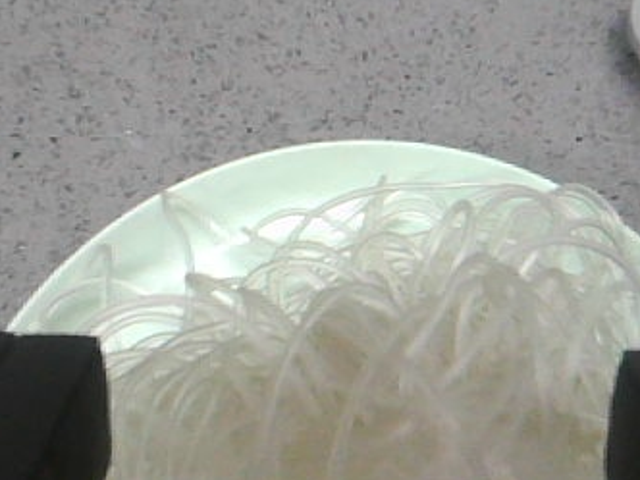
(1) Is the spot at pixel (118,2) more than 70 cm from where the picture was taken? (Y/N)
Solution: N
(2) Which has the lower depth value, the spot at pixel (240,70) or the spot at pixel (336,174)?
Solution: spot at pixel (336,174)
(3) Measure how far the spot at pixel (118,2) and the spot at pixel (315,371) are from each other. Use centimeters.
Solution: 16.4
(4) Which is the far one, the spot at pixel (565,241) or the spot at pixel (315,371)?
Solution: spot at pixel (565,241)
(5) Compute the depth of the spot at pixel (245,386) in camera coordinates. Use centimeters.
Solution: 17.3
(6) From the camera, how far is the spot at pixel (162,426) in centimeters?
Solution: 17.1
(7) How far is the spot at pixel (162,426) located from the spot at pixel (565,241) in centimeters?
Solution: 9.8
